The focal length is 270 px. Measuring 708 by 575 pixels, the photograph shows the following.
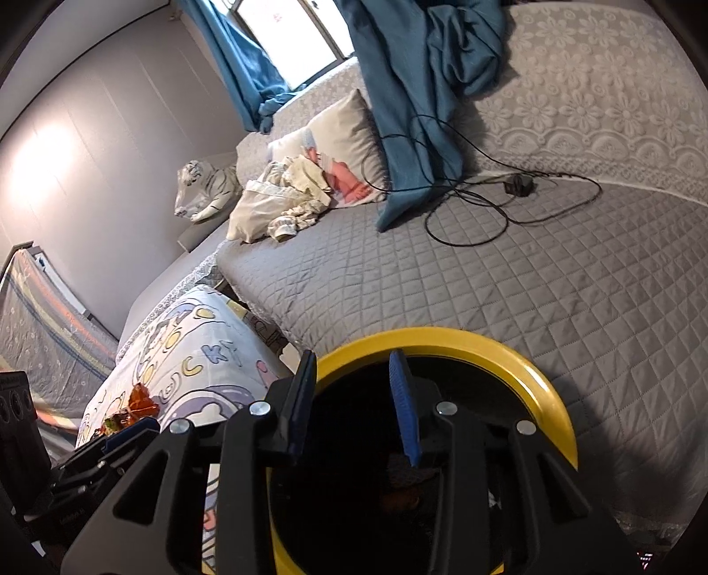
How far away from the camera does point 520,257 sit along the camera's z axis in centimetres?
38.4

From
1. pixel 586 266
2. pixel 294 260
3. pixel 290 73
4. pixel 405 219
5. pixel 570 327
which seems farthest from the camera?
pixel 290 73

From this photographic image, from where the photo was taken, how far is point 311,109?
1047 millimetres

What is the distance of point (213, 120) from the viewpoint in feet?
6.226

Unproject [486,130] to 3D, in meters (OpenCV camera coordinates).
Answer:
(0.341, -0.406, 0.555)

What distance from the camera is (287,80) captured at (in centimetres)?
145.6

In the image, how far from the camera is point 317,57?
125.4 centimetres

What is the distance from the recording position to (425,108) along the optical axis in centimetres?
58.5

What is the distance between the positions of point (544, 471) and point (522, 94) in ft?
2.350

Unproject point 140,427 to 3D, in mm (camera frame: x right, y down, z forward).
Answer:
(-166, 110, 141)

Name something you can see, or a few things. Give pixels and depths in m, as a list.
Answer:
- bin (486,341): 0.212 m

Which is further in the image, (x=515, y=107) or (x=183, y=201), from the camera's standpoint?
(x=183, y=201)

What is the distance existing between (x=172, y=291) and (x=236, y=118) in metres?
1.765

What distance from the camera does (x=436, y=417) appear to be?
0.073m

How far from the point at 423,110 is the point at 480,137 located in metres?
0.170

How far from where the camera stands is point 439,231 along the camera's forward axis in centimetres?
54.2

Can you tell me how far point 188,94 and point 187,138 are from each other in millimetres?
463

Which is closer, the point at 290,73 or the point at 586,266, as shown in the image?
the point at 586,266
